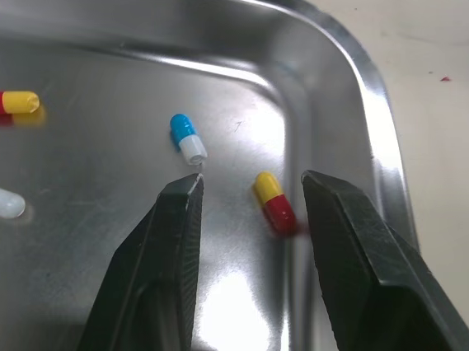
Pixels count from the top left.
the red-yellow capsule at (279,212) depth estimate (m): 0.105
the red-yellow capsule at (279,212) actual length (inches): 0.9
